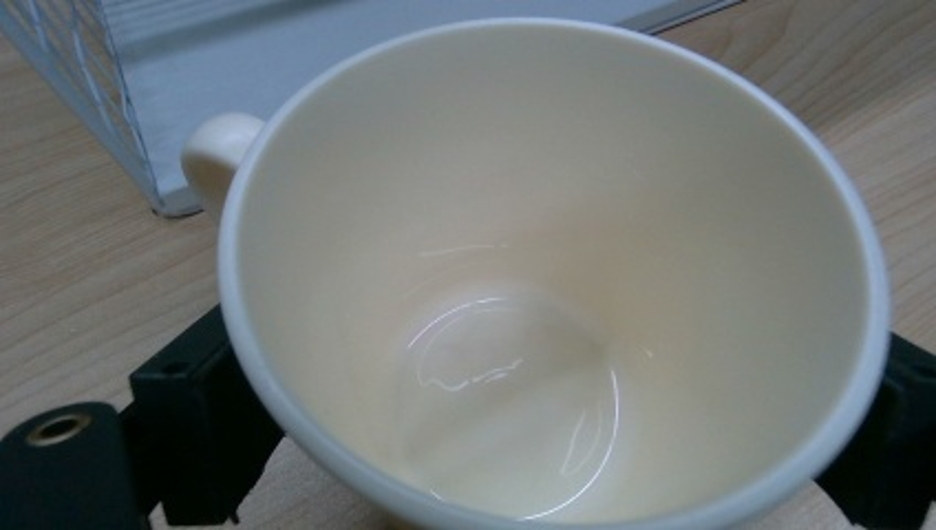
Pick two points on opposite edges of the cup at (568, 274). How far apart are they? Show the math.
Actual span ≈ 8.8 cm
Endpoints: (219, 274), (884, 274)
Apparent span = 884 − 219 = 665 px
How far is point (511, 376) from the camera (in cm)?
12.1
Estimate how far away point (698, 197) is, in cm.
9.0
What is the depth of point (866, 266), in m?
0.064
